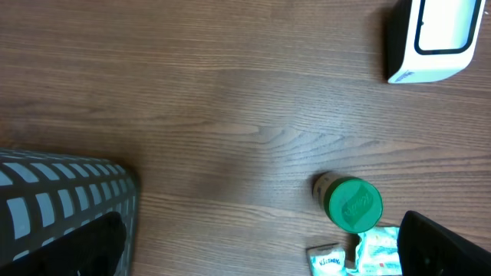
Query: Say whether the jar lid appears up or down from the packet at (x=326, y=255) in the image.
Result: up
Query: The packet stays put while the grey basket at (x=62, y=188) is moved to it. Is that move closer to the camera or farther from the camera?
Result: farther
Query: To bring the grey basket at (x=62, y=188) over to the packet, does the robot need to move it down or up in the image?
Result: down
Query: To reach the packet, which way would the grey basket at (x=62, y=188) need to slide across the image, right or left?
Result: right
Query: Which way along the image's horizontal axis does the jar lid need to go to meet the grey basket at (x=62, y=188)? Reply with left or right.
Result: left
